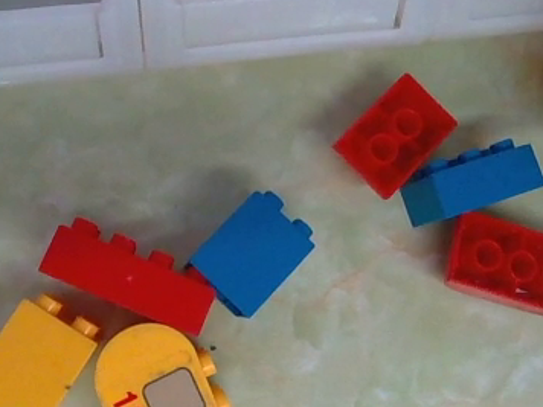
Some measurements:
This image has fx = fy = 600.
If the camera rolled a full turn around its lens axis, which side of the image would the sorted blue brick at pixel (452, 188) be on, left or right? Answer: right
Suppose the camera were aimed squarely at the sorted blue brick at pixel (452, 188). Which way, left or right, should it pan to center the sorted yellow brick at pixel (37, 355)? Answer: left
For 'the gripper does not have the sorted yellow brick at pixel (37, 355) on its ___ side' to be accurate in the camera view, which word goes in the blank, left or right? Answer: right
